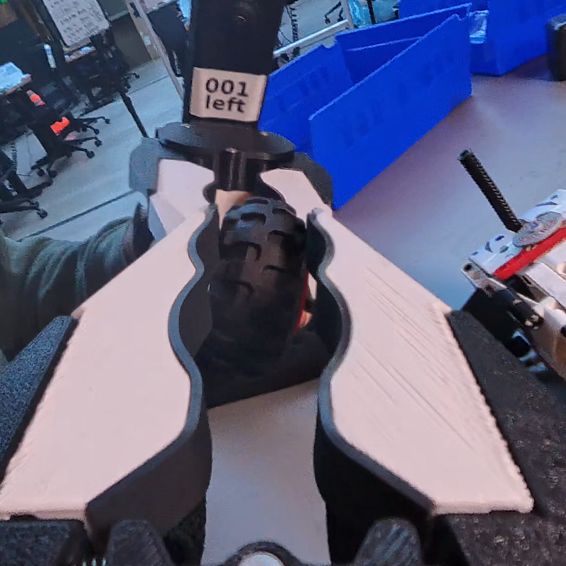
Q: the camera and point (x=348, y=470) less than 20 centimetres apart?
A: Yes.
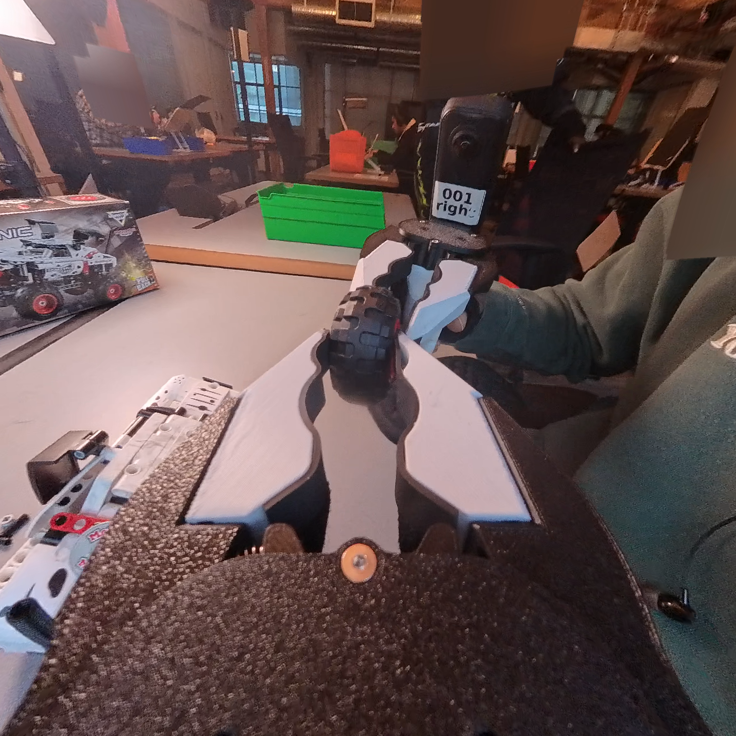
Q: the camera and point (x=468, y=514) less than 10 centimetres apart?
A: Yes.
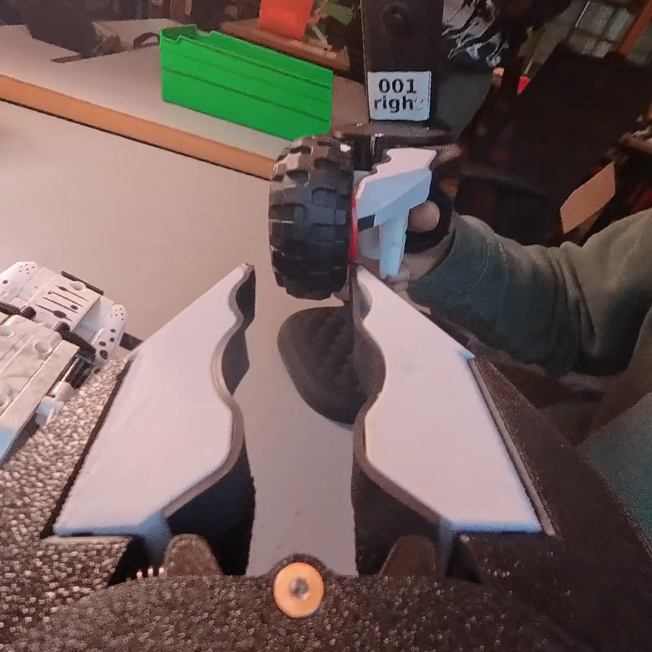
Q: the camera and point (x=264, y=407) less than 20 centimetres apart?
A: No.
